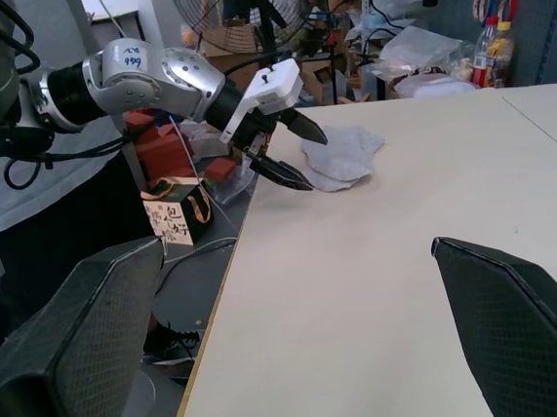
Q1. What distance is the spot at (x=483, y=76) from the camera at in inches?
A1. around 40.4 inches

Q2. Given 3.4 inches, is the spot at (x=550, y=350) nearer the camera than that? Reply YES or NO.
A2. YES

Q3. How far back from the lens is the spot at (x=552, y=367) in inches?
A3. around 2.4 inches

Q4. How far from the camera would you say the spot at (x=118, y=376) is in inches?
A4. around 2.8 inches

